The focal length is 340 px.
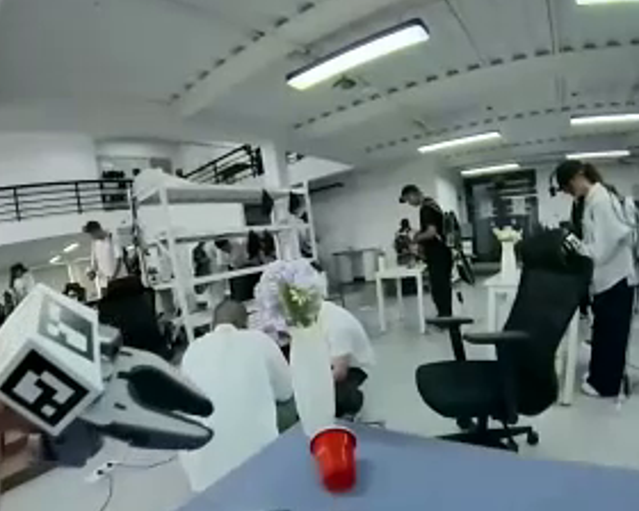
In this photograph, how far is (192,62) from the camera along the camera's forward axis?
9.535 ft

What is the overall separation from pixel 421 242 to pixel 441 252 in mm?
249

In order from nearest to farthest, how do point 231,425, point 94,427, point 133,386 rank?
point 94,427 → point 133,386 → point 231,425

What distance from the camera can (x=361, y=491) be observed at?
0.40 meters

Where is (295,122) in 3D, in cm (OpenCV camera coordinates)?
(-31.5, -182.3, 474.9)

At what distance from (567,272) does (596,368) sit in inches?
46.21

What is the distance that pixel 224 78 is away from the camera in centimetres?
304.7

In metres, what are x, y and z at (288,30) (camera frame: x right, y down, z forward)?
(-0.226, -1.767, 2.602)

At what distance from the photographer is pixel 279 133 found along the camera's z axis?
4.76 meters

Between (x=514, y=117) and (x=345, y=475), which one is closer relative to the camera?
(x=345, y=475)

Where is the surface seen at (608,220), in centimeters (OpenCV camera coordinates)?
(164.1, -29.4, 170.2)

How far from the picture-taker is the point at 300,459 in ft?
1.64

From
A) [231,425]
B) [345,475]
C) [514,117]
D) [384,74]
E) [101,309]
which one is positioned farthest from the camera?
[514,117]

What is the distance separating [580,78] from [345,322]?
424.7cm

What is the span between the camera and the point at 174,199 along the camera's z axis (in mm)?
3164

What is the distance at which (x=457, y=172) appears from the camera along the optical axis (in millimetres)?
5992

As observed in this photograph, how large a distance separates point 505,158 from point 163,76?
5.32 m

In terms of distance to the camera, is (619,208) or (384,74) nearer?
(619,208)

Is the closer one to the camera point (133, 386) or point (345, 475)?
point (133, 386)

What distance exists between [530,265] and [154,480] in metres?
2.28

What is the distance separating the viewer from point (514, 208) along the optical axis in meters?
5.58

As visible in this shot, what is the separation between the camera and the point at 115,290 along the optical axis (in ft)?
9.41

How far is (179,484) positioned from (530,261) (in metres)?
2.12
